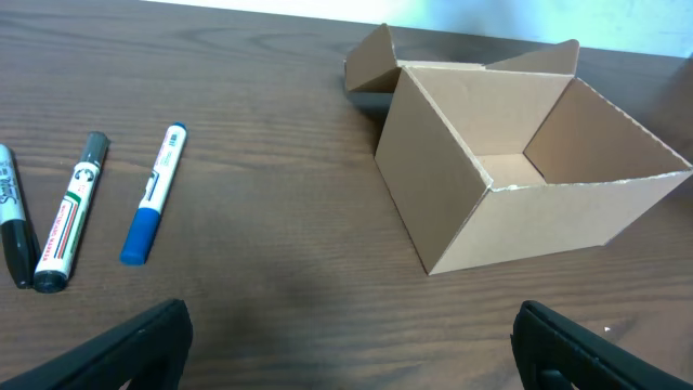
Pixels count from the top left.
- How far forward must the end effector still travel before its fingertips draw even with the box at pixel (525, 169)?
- 11 inches.
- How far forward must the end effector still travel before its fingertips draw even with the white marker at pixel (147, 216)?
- 5 inches.
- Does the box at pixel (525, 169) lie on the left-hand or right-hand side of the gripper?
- Right.
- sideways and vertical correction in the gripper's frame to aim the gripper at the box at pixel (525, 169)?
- 8 inches right, 3 inches down.
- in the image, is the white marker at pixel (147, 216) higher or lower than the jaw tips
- Higher.
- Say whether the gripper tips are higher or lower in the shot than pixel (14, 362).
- Higher.
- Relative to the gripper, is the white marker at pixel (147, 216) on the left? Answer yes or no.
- Yes.
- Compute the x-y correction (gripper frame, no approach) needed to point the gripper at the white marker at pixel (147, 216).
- 5 inches left, 2 inches down.
